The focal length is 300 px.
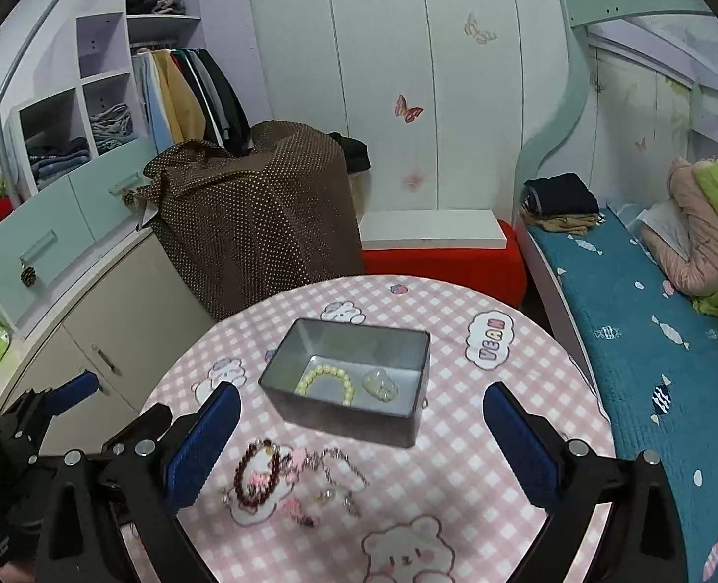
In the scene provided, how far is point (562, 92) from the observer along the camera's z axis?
88.1 centimetres

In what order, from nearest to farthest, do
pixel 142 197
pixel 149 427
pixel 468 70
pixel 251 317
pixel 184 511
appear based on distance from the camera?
pixel 149 427
pixel 184 511
pixel 251 317
pixel 142 197
pixel 468 70

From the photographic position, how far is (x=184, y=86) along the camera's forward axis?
30.93 inches

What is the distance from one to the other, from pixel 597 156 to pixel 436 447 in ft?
4.990

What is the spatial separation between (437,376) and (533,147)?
1.260 metres

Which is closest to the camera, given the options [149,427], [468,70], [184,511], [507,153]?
[149,427]

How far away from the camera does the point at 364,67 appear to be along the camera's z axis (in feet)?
3.380

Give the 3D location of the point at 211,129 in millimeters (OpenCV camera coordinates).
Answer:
(-583, -648, 974)

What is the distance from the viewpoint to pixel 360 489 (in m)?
0.226

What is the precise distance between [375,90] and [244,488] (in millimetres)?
1371

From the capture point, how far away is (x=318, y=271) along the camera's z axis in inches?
33.64

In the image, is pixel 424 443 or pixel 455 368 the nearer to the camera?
pixel 424 443

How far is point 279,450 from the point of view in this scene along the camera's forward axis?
265mm

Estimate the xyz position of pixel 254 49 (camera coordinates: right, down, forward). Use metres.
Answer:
(-0.466, -1.080, 0.962)

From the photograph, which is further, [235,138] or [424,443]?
[235,138]

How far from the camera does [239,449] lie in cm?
27.0

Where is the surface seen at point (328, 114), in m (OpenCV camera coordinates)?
(-0.139, -0.794, 1.191)

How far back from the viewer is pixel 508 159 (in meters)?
1.157

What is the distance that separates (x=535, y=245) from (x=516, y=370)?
3.010 feet

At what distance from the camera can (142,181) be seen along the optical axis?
0.777 meters

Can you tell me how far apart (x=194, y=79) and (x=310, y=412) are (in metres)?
1.257

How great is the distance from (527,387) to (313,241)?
2.319 ft

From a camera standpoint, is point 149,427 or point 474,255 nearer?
point 149,427
